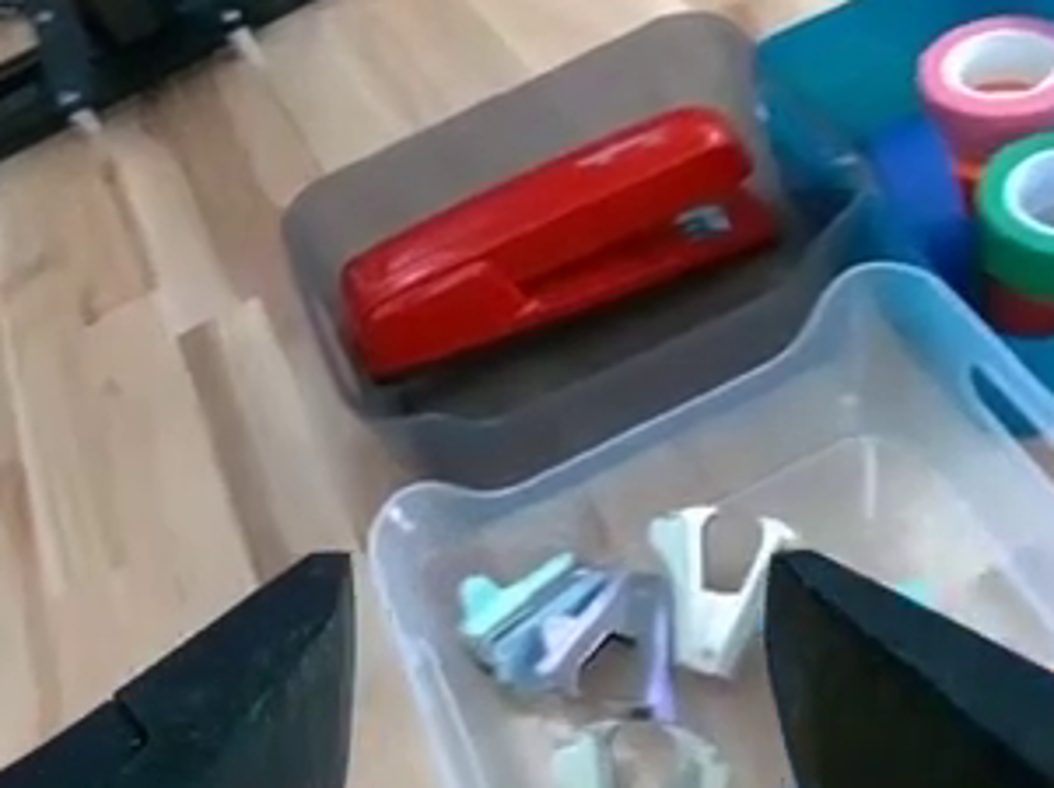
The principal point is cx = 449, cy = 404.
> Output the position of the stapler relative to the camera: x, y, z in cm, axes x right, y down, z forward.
3.4, -5.7, 44.2
